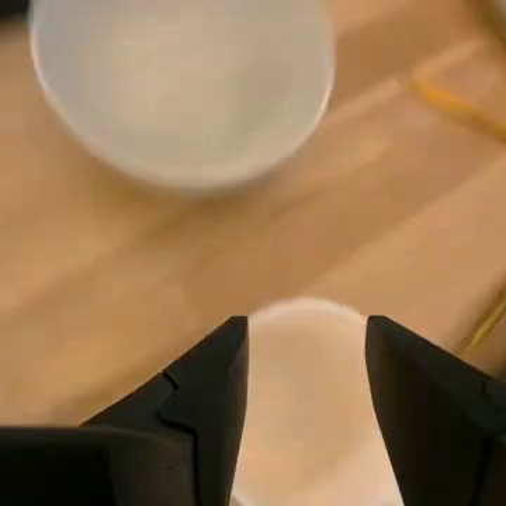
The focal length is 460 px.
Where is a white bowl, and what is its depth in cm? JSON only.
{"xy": [186, 82], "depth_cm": 26.3}
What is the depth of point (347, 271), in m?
0.290
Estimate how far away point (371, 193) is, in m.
0.308
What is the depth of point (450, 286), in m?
0.303
